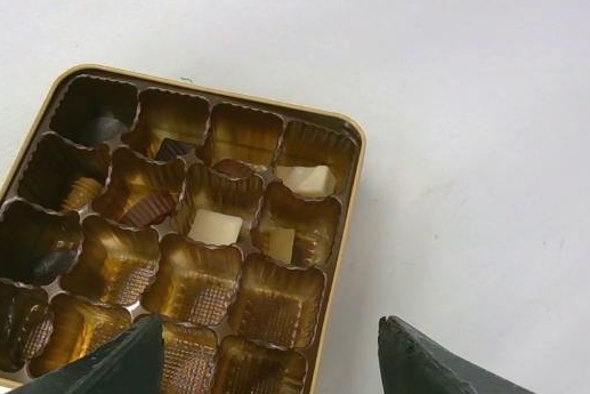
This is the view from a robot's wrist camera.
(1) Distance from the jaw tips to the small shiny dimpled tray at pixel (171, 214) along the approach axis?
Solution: 0.106 m
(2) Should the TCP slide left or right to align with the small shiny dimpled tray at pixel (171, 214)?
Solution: left
